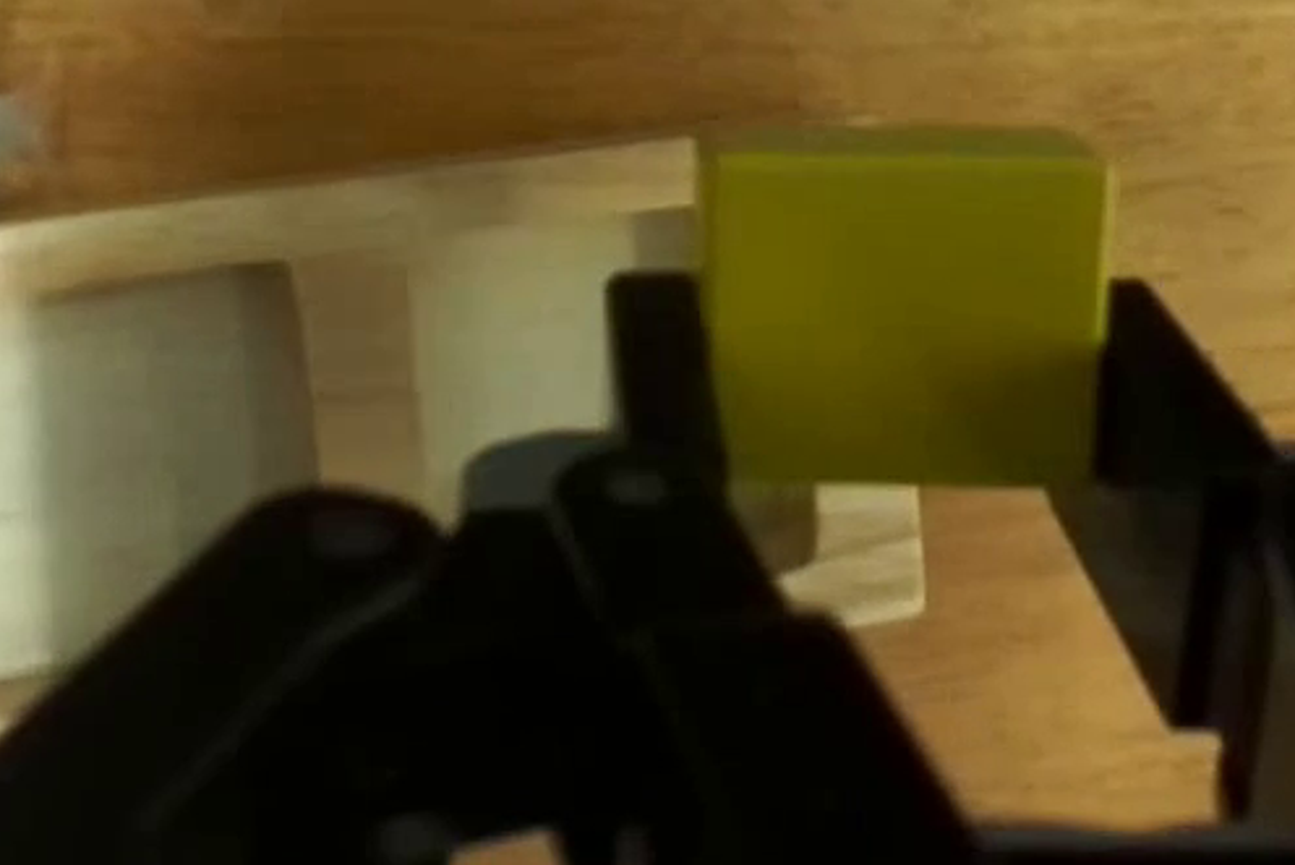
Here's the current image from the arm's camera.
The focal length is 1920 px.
Input: Suppose a robot must pull the wooden board located at [189, 354], not push it, so it lines up with the image centre. Which side of the wooden board located at [189, 354] should the gripper hold, right or left?
Output: right
Input: Would turning the camera to the right make the yellow block located at [909, 241] drift toward the edge of the frame?
Output: no
